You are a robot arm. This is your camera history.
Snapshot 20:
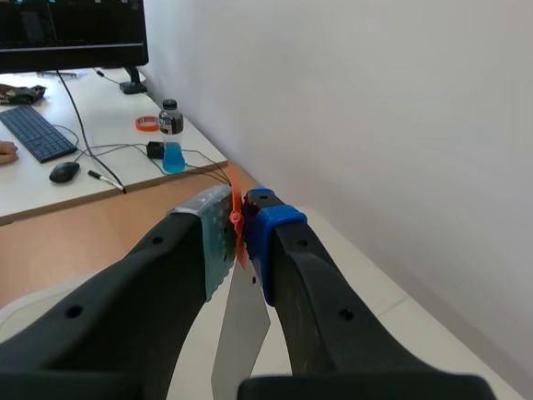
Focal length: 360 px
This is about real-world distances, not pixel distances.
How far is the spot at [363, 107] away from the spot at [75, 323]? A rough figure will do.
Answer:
In the real scene, the spot at [363, 107] and the spot at [75, 323] are separated by 71 centimeters, point to point.
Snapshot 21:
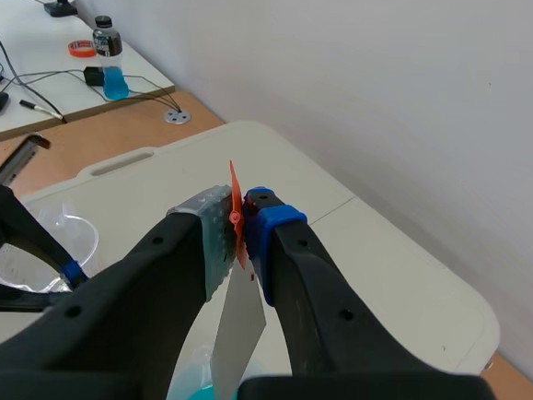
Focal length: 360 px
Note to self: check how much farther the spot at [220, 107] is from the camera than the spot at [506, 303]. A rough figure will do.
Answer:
The distance from the camera to the spot at [220, 107] minus the distance to the spot at [506, 303] comes out to 43 centimeters.
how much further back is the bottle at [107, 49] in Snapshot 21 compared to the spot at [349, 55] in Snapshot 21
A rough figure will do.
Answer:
The range offset of the bottle at [107, 49] in Snapshot 21 beyond the spot at [349, 55] in Snapshot 21 is 30 centimeters.
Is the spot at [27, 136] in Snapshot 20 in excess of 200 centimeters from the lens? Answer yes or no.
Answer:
no
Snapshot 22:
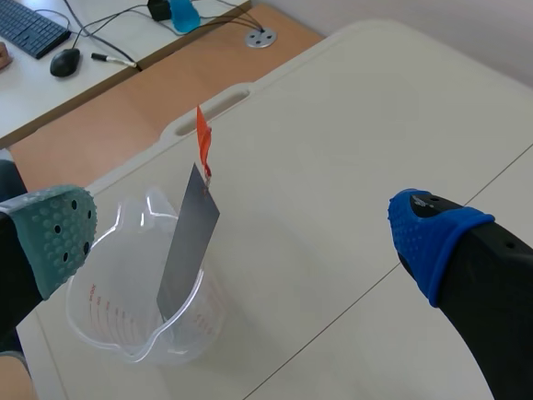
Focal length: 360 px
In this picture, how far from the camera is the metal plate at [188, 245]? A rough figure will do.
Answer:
From the lens, the metal plate at [188, 245] is about 23 centimeters away.
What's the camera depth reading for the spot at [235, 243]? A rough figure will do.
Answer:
The spot at [235, 243] appears at a camera distance of 33 centimeters.
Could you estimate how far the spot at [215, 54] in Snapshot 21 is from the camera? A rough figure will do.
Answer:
The camera sees the spot at [215, 54] in Snapshot 21 at a depth of 95 centimeters.
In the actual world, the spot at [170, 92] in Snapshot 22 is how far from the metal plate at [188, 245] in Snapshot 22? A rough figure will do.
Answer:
Measured point to point, the spot at [170, 92] in Snapshot 22 and the metal plate at [188, 245] in Snapshot 22 are 64 centimeters apart.
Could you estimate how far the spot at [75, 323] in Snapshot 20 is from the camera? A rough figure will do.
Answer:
The spot at [75, 323] in Snapshot 20 lies at roughly 6 centimeters from the camera.
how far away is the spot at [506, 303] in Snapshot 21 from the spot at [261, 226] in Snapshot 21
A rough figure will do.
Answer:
The direct distance between the spot at [261, 226] in Snapshot 21 and the spot at [506, 303] in Snapshot 21 works out to 68 centimeters.
